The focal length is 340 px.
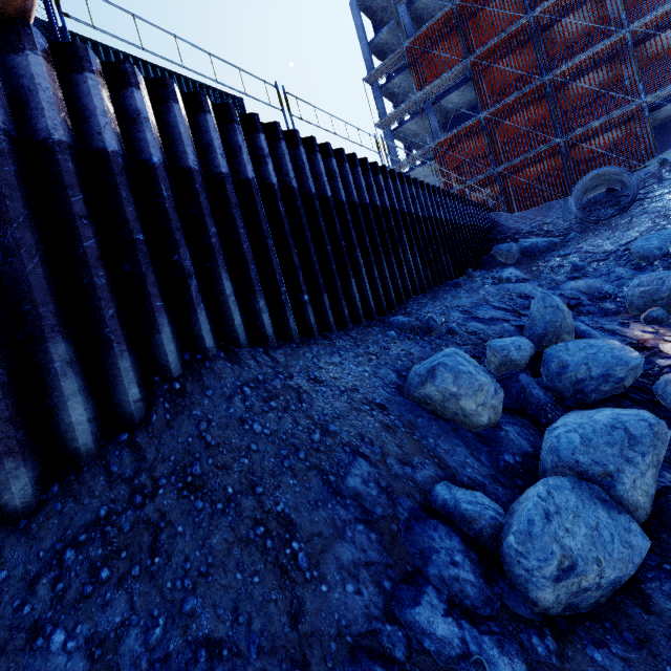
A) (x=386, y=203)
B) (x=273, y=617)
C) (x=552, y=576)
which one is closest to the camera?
(x=273, y=617)

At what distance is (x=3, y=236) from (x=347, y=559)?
4.20 m

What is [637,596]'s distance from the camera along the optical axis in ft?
9.28

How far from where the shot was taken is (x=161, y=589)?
250 cm

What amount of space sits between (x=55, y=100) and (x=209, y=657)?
207 inches

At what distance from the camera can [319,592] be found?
103 inches

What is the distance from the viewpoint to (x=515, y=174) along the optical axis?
76.8 feet

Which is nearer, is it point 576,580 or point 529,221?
point 576,580

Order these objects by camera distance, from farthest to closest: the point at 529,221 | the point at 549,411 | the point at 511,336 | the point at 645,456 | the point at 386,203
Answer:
the point at 529,221
the point at 386,203
the point at 511,336
the point at 549,411
the point at 645,456

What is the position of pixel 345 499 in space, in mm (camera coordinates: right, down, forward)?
(97, 1591, 3254)

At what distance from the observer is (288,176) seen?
6.10 m

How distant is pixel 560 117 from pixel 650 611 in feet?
96.2

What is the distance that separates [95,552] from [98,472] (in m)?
0.71

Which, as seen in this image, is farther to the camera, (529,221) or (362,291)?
(529,221)

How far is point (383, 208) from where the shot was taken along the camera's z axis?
8.79 meters

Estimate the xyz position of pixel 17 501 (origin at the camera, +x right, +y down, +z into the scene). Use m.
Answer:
(-2.62, 1.37, 2.76)

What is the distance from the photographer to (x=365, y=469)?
356 cm

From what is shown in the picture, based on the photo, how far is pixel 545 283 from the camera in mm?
10430

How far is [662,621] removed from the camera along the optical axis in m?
2.65

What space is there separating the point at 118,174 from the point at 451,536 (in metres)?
5.23

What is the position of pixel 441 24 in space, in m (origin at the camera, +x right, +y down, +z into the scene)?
(7.74, -22.60, 24.39)

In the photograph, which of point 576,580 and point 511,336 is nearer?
point 576,580

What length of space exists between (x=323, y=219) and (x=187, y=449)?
5.08 meters
